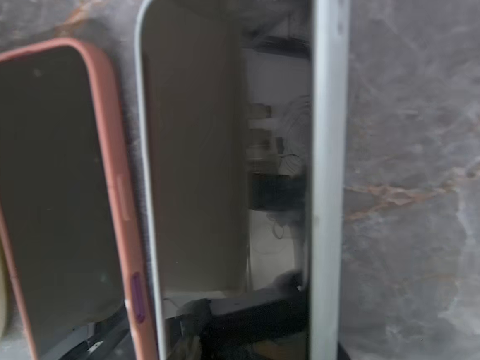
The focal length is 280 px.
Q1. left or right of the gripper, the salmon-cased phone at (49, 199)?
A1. Left

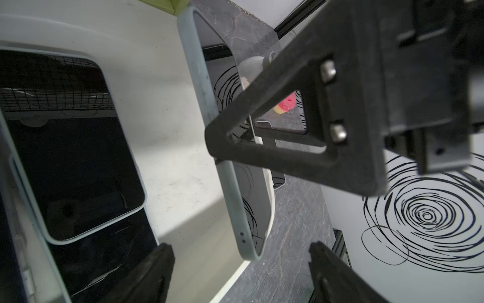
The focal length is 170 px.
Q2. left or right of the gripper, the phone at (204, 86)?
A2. Left

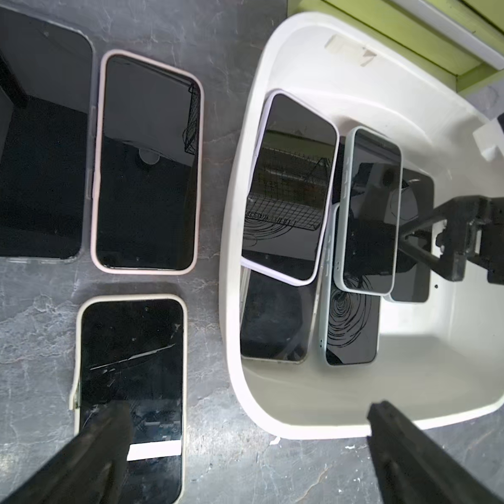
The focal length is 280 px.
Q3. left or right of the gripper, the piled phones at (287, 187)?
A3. Right

